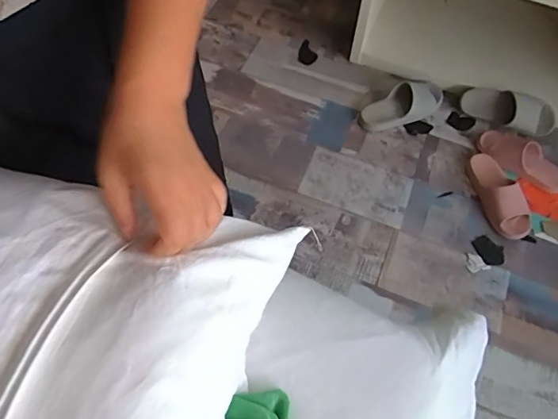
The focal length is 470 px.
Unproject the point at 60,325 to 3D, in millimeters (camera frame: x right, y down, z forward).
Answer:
(-161, 86, 349)

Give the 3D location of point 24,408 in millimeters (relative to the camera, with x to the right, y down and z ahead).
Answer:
(-171, 134, 318)

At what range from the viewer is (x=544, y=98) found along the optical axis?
1276 mm

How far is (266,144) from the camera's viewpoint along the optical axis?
1.247m

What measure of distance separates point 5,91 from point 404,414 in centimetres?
51.7

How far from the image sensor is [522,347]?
1.023 m

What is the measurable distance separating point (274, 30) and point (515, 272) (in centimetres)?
95.8

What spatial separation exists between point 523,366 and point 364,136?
66.6 cm

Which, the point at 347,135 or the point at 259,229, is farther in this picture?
the point at 347,135

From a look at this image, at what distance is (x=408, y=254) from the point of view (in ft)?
3.718

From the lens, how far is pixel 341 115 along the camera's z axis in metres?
1.311

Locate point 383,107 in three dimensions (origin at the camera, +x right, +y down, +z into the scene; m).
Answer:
(0.285, -0.279, 1.292)

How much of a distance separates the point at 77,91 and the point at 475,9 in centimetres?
124.1

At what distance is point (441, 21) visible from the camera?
140.2cm

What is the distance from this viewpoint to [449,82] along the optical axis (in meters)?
1.347

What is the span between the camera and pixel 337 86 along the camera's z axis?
1365 millimetres

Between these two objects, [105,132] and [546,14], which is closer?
[105,132]

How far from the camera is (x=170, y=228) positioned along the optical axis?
0.370m

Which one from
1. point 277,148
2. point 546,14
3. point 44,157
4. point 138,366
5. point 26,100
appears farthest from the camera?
point 546,14

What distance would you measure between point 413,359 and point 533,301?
2.256 feet

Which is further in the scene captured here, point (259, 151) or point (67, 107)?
point (259, 151)

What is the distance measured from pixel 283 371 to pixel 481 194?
2.882ft

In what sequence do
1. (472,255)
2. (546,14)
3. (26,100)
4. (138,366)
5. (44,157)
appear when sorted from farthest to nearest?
(546,14), (472,255), (44,157), (26,100), (138,366)
